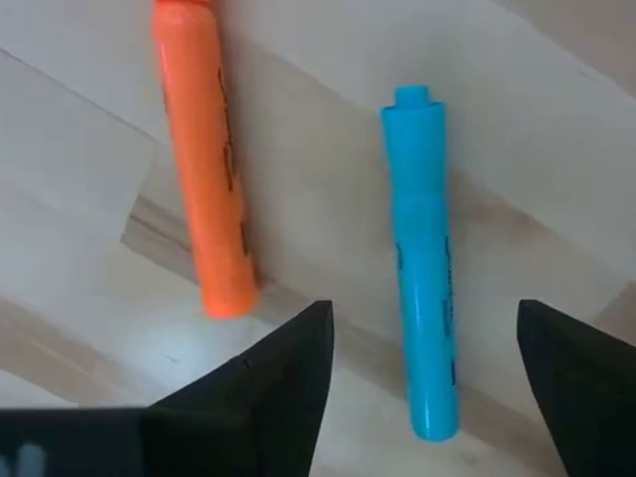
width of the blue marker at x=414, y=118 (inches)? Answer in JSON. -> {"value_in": 0.6}
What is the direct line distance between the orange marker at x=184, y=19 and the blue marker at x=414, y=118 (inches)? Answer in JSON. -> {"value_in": 2.6}
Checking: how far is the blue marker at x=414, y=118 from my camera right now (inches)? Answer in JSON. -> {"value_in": 4.5}
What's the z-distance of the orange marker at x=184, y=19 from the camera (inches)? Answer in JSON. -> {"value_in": 4.5}
